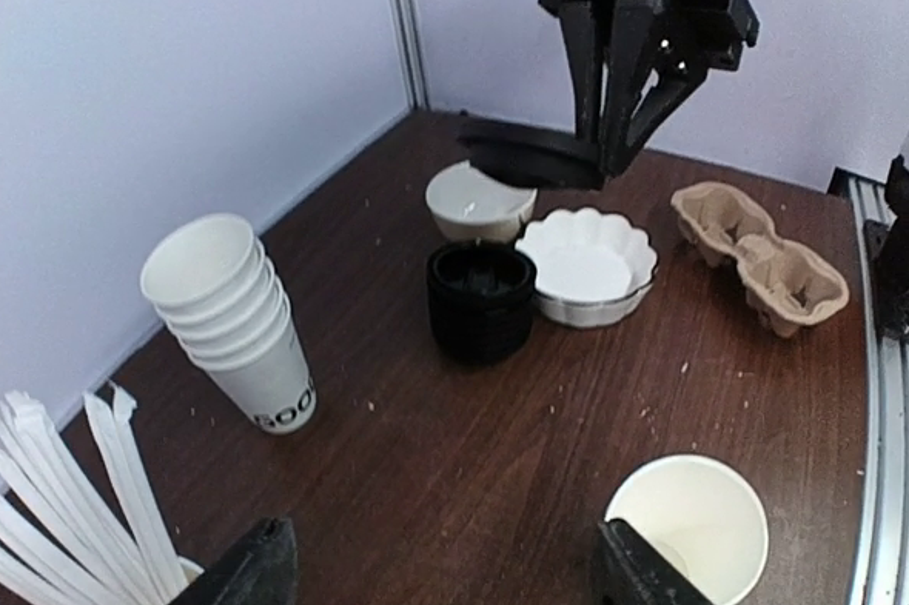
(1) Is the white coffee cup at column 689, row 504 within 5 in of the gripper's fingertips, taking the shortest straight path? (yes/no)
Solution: no
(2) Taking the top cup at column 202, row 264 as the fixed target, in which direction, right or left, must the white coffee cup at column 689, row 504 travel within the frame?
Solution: left
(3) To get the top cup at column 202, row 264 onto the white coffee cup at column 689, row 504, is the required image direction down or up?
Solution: down
